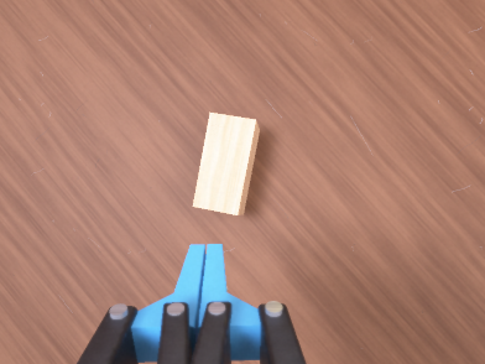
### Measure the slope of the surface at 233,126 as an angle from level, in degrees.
0 degrees

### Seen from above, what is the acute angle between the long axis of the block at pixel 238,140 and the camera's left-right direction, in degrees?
79 degrees

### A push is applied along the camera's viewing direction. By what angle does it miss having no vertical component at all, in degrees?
81 degrees

